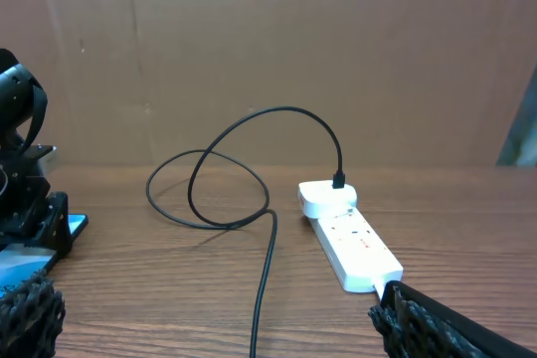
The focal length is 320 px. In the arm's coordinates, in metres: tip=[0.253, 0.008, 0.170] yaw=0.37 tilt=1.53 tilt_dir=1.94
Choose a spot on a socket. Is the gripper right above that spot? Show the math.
Socket: at (353, 239)
Going straight down, the gripper lands: below the picture
Offset right in the picture ≈ 0.143 m
Offset up in the picture ≈ 0.234 m
Picture right, in the arm's axes = (cos(yaw), sin(yaw)) = (cos(0.37), sin(0.37)) = (0.932, 0.362)
Picture up, in the arm's axes = (-sin(yaw), cos(yaw)) = (-0.362, 0.932)
Move = offset right × picture right + offset up × picture up = 0.143 × (0.932, 0.362) + 0.234 × (-0.362, 0.932) = (0.049, 0.270) m
New position = tip + move = (0.253, 0.008) + (0.049, 0.270) = (0.302, 0.278) m
Distance to move = √(0.049² + 0.270²) = 0.274 m
Lined up (within 0.02 m)? 0.274 ≥ 0.02, so no
